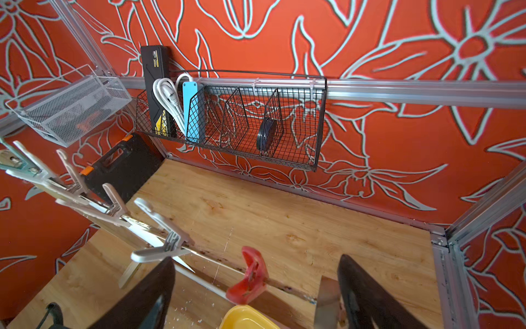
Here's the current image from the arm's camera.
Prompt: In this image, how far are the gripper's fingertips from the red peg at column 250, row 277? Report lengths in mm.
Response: It measures 34 mm.

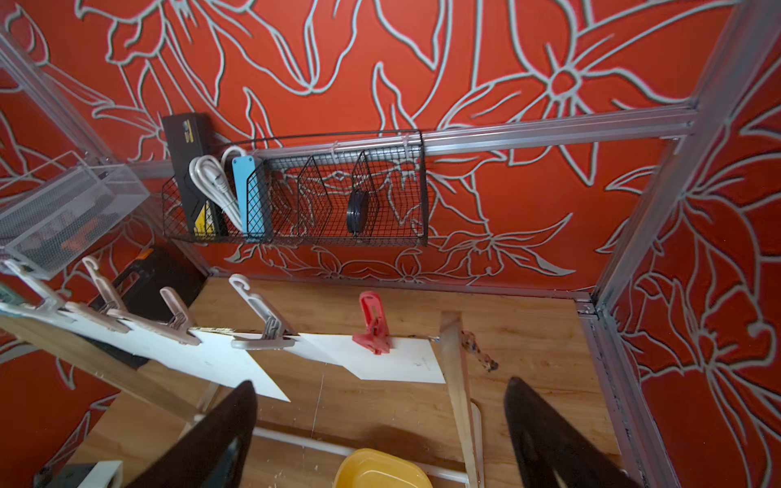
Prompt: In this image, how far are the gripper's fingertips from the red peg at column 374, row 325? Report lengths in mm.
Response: It measures 77 mm.

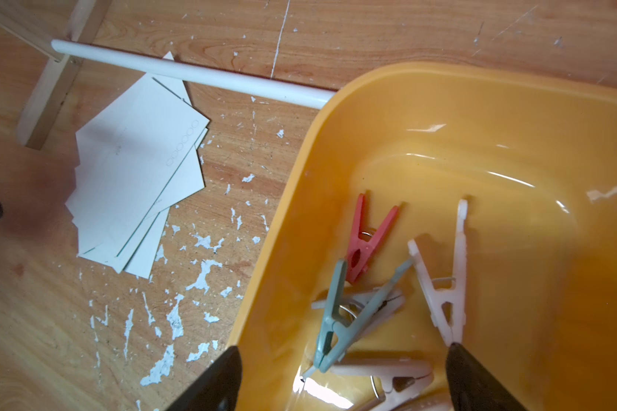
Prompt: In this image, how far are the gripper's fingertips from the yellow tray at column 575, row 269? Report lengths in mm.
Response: It measures 134 mm.

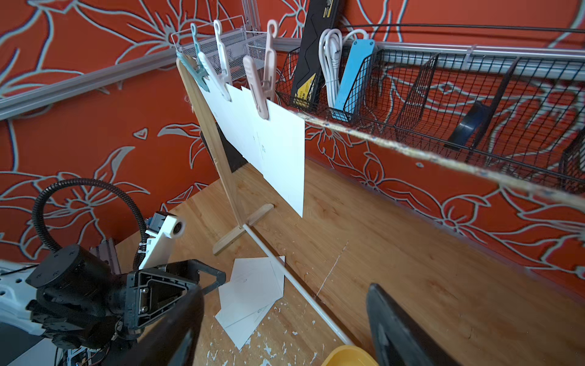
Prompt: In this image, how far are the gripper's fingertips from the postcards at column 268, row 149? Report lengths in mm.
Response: It measures 183 mm.

